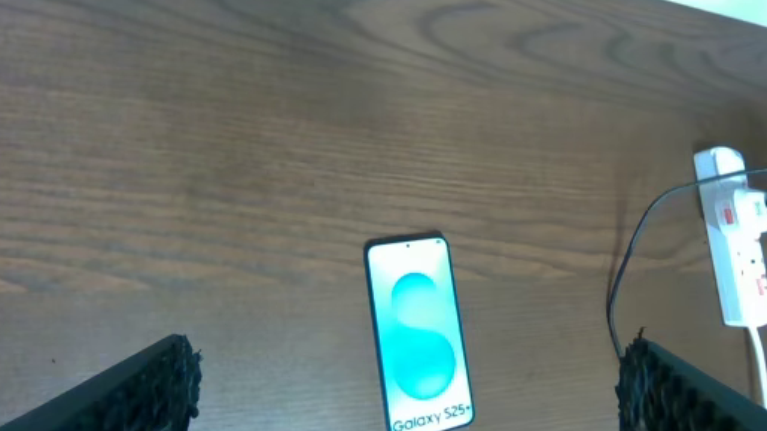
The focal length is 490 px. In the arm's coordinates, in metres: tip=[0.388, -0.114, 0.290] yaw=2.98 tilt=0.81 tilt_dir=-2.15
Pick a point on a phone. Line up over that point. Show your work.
Phone: at (414, 306)
Where the gripper would land: (252, 335)
Error right in the picture ≈ 0.127 m
Error up in the picture ≈ 0.024 m
Picture right, in the arm's axes = (cos(yaw), sin(yaw)) = (cos(2.98), sin(2.98)) = (-0.987, 0.161)
Picture up, in the arm's axes = (-sin(yaw), cos(yaw)) = (-0.161, -0.987)
Move = error right * picture right + error up * picture up = 0.127 * (-0.987, 0.161) + 0.024 * (-0.161, -0.987) = (-0.129, -0.003) m
New position = tip + move = (0.388, -0.114) + (-0.129, -0.003) = (0.259, -0.117) m
Length of the move = sqrt((-0.129)^2 + (-0.003)^2) = 0.129 m
Lined up before moving (within 0.02 m)? 0.129 >= 0.02, so no
